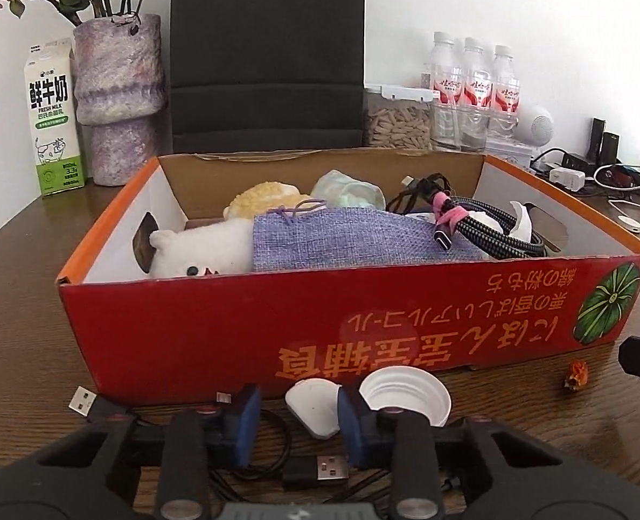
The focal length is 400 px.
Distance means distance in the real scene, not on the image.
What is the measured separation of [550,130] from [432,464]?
0.746 metres

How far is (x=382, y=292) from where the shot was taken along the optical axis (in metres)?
0.162

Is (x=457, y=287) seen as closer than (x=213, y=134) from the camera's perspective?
Yes

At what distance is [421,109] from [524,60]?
1.026 ft

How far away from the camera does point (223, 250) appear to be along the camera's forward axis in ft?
0.752

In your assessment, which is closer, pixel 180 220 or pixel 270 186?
pixel 270 186

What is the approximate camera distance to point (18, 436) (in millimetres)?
145

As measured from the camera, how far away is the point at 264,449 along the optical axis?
15.8 centimetres

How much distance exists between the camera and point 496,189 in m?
0.374

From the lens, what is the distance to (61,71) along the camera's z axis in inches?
17.37

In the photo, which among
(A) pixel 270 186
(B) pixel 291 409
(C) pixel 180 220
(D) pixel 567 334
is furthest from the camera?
(C) pixel 180 220

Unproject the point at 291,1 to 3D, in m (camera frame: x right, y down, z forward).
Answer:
(-0.032, -0.342, 0.449)

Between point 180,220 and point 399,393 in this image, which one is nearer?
point 399,393

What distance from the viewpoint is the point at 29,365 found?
0.627 feet

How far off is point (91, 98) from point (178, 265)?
0.384m

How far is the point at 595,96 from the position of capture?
0.679 meters

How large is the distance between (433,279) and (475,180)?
0.934 ft

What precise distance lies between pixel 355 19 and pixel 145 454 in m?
0.538

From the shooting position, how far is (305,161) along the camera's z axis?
0.363 meters

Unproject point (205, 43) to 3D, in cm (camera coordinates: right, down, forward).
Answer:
(-14.4, -28.5, 45.6)

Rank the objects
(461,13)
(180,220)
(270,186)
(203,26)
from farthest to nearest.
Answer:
(461,13), (203,26), (180,220), (270,186)

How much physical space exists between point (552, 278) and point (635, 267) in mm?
80

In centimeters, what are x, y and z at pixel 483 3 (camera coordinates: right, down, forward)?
(29.7, -46.7, 57.4)
